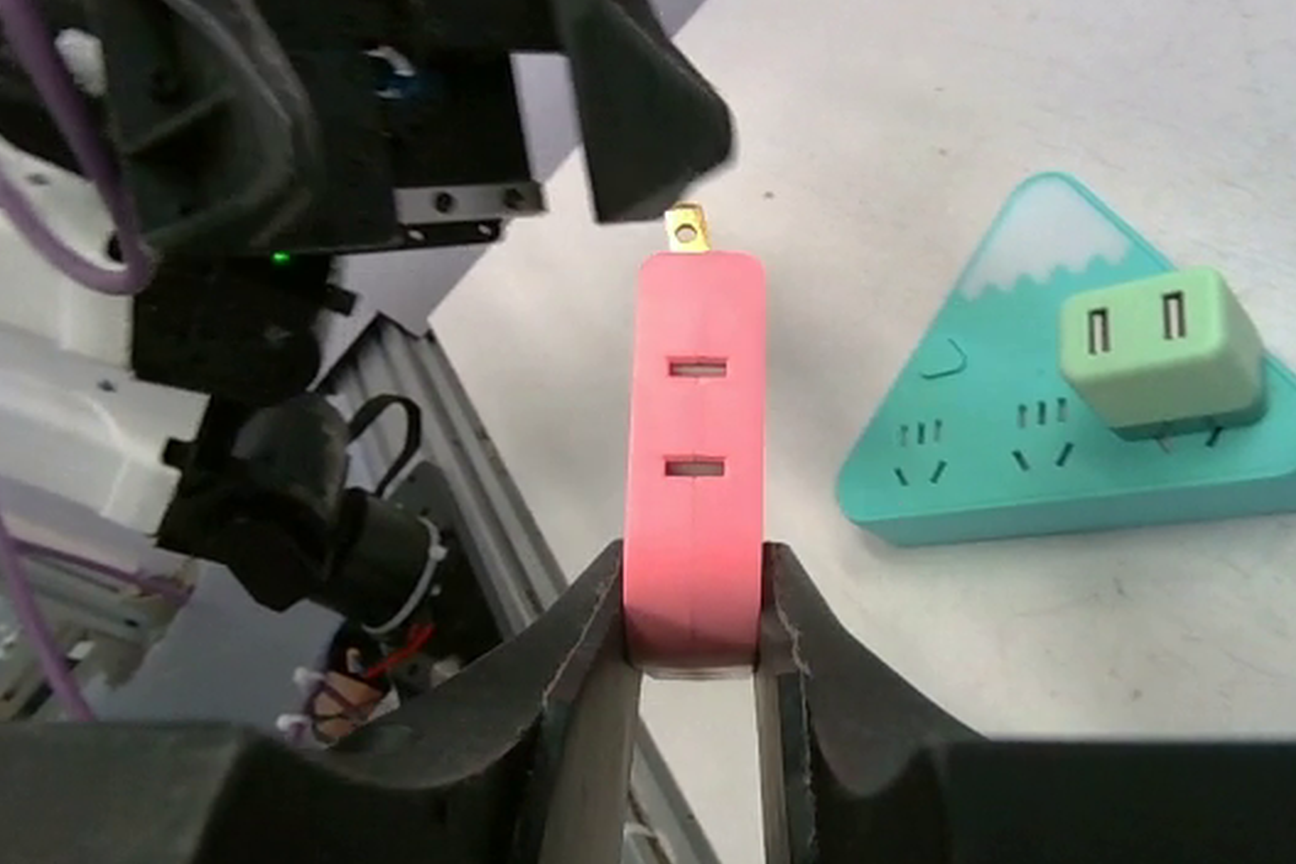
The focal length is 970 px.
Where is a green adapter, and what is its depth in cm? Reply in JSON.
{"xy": [1159, 349], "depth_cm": 22.7}
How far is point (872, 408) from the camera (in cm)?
38.7
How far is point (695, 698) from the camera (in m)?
0.37
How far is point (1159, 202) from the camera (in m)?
0.35
